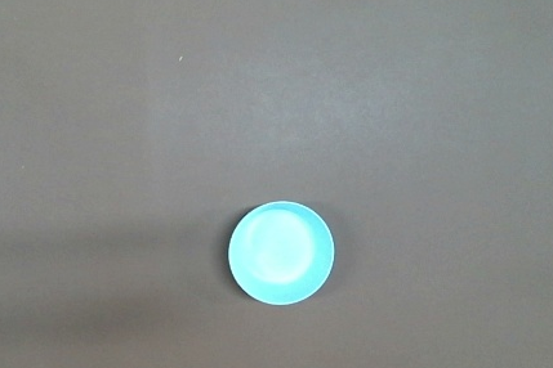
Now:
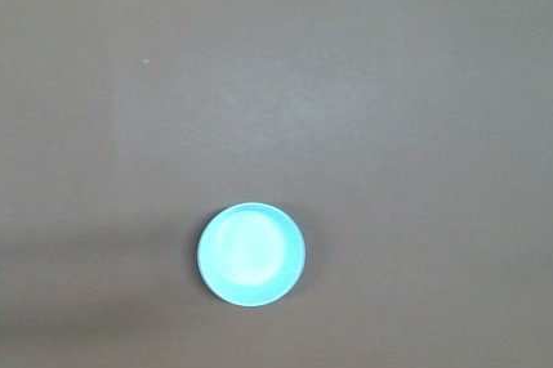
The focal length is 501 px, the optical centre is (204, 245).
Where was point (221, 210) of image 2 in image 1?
[251, 208]
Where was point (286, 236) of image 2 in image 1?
[316, 235]
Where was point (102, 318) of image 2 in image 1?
[130, 313]
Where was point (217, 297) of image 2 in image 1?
[245, 295]
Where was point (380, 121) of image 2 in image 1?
[414, 122]
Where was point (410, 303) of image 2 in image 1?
[439, 305]
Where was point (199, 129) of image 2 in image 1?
[231, 127]
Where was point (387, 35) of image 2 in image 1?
[423, 36]
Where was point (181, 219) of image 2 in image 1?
[211, 216]
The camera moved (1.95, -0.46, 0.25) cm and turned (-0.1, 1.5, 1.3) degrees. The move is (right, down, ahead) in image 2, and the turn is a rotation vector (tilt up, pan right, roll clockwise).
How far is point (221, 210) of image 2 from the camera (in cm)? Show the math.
In image 1: (251, 208)
Lens distortion: small
Corrected for the turn = (251, 208) rotated by (0.1, -1.5, -1.3) degrees = (237, 206)
Shift in x = 237 - 221 = 16 px
Pixels from centre = 237 - 204 = 33 px
Depth = (focal length * move right - pixels from centre * move ahead) / shift = (501 * 1.95 - 33 * 0.25) / 16 = (976.95 - 8.25) / 16 = 968.7 / 16 = 60.5 cm
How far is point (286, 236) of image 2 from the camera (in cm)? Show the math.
In image 1: (316, 235)
Lens distortion: small
Corrected for the turn = (316, 235) rotated by (0.1, -1.5, -1.3) degrees = (302, 232)
Shift in x = 302 - 286 = 16 px
Pixels from centre = 302 - 204 = 98 px
Depth = (focal length * move right - pixels from centre * move ahead) / shift = (501 * 1.95 - 98 * 0.25) / 16 = (976.95 - 24.5) / 16 = 952.45 / 16 = 59.5 cm
